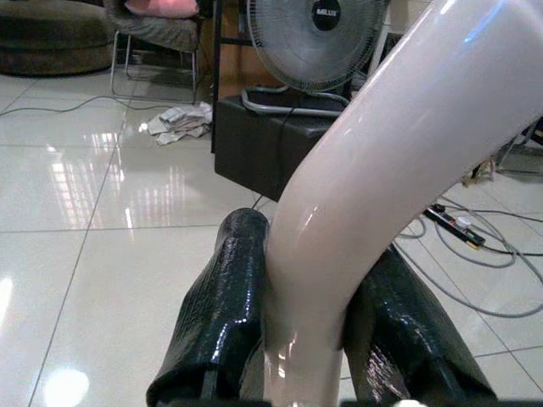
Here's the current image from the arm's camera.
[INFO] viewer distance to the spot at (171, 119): 57 inches
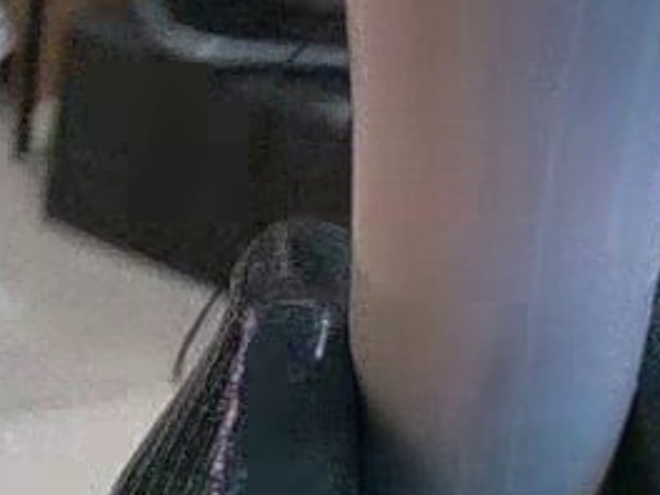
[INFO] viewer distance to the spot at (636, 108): 2 inches
